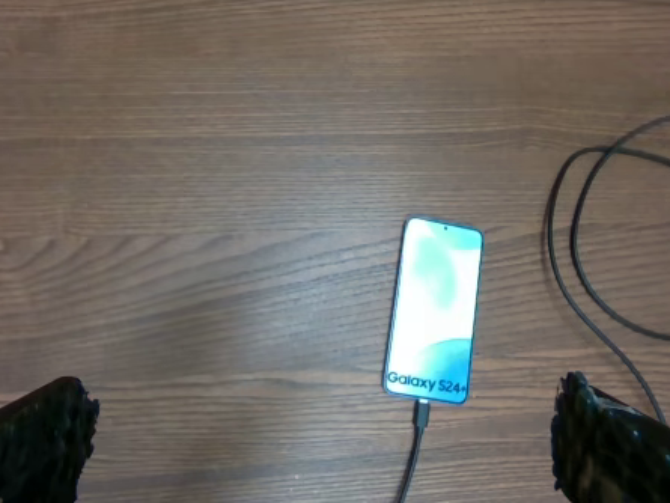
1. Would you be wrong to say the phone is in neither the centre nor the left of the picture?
no
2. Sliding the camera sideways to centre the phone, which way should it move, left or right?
right
